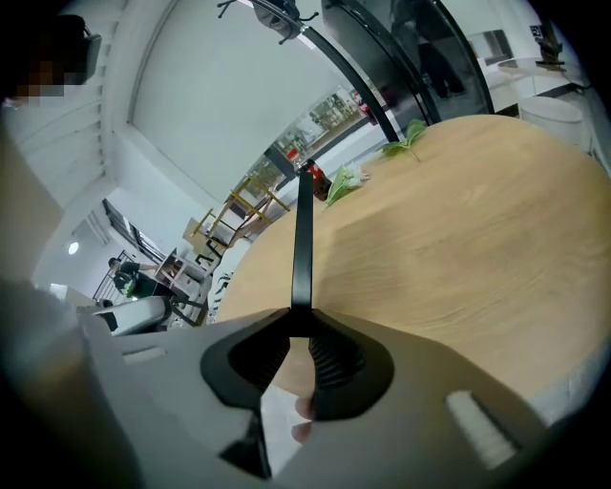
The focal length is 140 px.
### From the camera's point of view, how much farther is the spot at pixel (227,158) than the spot at pixel (348,158)?
a: 29.9 cm
b: 65.4 cm
a: 29.9 cm

### what is distance of the spot at pixel (287,138) to the camera
a: 106.3 cm
b: 228.3 cm
a: 106.3 cm

### Which is the more faraway one, the spot at pixel (387,192) or the spot at pixel (426,323)?
a: the spot at pixel (426,323)
b: the spot at pixel (387,192)
b: the spot at pixel (387,192)

